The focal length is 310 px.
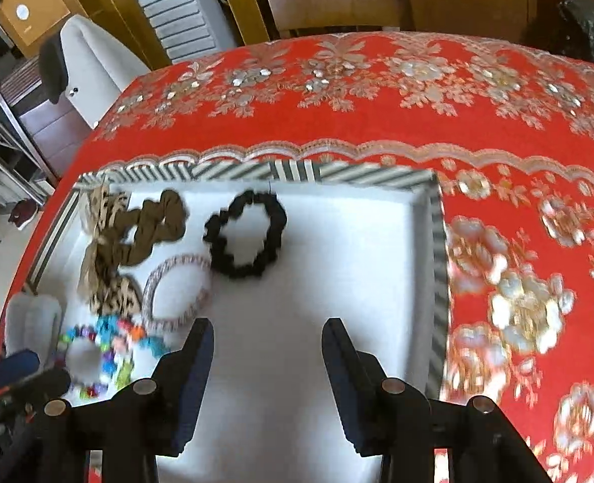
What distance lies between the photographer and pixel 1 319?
239 millimetres

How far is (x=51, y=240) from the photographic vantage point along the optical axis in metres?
0.234

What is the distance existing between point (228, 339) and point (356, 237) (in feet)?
0.348

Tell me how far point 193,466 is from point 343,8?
906 mm

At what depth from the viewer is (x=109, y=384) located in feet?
0.592

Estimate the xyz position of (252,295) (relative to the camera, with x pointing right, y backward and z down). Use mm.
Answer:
(-29, -199, 35)

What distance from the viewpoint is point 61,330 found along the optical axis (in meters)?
0.208

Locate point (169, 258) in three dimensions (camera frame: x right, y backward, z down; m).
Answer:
(-0.097, -0.225, 0.013)

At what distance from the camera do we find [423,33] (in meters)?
0.352

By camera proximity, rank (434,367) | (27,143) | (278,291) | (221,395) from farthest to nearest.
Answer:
1. (27,143)
2. (278,291)
3. (221,395)
4. (434,367)

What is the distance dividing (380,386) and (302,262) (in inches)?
5.13

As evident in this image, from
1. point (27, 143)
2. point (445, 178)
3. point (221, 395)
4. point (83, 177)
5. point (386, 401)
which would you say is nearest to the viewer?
point (386, 401)

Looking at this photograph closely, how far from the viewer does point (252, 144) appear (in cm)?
27.9

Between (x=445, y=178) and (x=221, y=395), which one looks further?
(x=445, y=178)

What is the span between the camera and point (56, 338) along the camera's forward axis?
0.660 ft

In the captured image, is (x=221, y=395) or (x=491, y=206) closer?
(x=221, y=395)

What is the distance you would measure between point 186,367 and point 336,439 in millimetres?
109

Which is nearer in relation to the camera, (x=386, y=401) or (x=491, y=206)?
(x=386, y=401)

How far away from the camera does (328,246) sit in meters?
0.206

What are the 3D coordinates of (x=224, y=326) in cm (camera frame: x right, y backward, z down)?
(-4.6, -19.1, 5.5)

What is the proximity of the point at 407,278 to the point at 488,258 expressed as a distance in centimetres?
6.3

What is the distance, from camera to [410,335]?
16.7 cm
